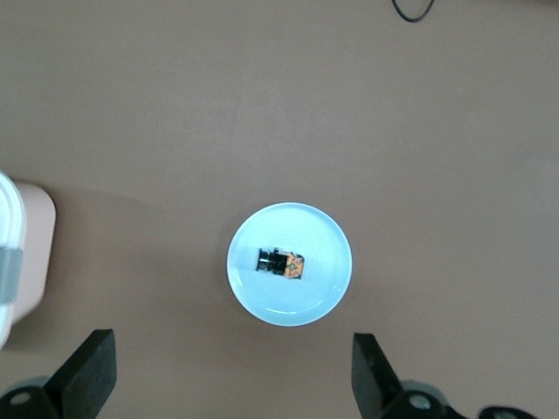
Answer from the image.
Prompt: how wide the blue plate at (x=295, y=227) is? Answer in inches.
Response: Somewhere near 7.3 in.

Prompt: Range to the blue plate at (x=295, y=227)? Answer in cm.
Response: I'd say 61.3 cm.

